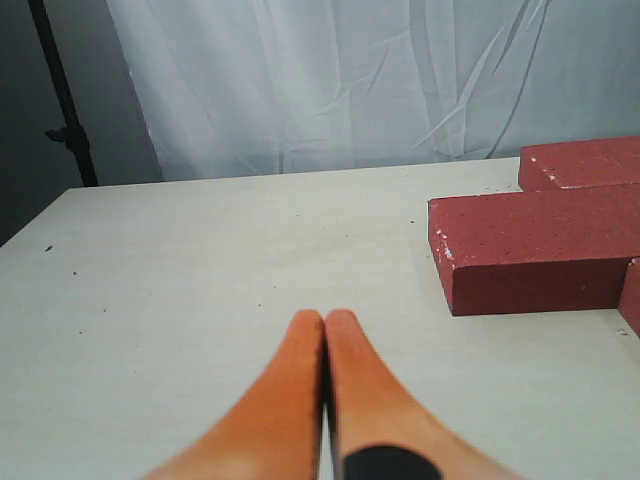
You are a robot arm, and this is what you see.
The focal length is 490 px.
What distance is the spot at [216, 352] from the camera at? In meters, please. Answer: 0.395 m
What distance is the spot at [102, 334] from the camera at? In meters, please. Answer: 0.429 m
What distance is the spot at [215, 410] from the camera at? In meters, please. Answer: 0.345 m
